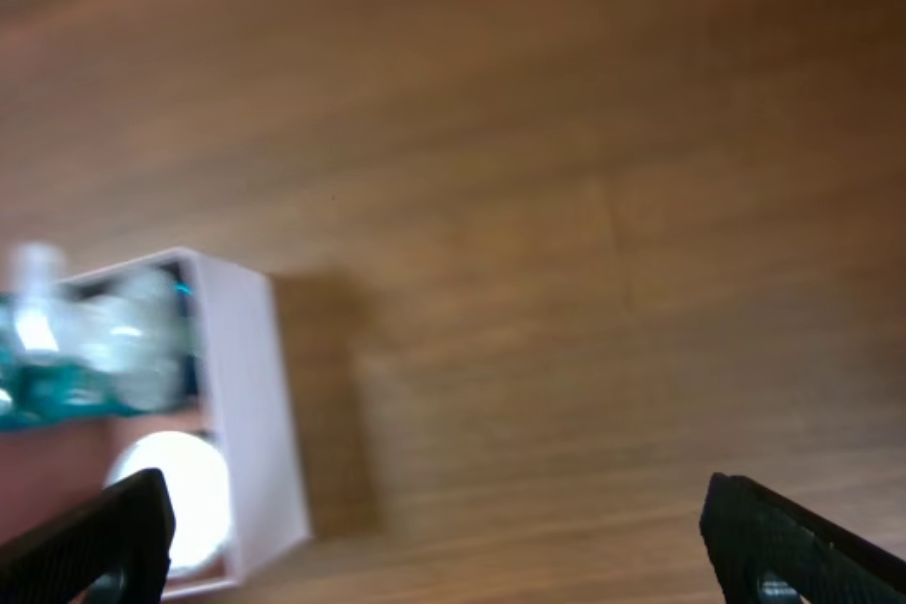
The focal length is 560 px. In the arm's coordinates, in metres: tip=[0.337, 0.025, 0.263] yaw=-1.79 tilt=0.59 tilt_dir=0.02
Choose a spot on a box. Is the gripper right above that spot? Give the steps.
Box: at (14, 478)
Spot straight below the gripper: (517, 408)
Error right in the picture ~ -0.345 m
Error up in the picture ~ -0.053 m
Picture right, in the arm's axes = (cos(yaw), sin(yaw)) = (cos(-1.79), sin(-1.79)) = (-0.217, -0.976)
Picture up, in the arm's axes = (-sin(yaw), cos(yaw)) = (0.976, -0.217)
Move = error right * picture right + error up * picture up = -0.345 * (-0.217, -0.976) + (-0.053) * (0.976, -0.217) = (0.023, 0.348) m
New position = tip + move = (0.337, 0.025) + (0.023, 0.348) = (0.360, 0.373) m
Distance to move = sqrt(0.023**2 + 0.348**2) = 0.349 m
Lined up (within 0.02 m)? 0.349 >= 0.02, so no
